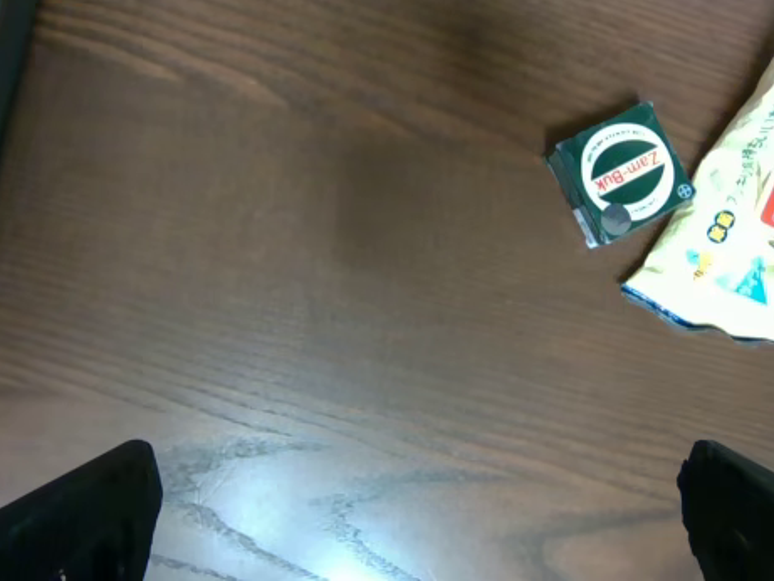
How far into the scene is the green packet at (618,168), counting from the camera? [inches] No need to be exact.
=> approx. 12 inches
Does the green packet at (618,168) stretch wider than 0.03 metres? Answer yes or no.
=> yes
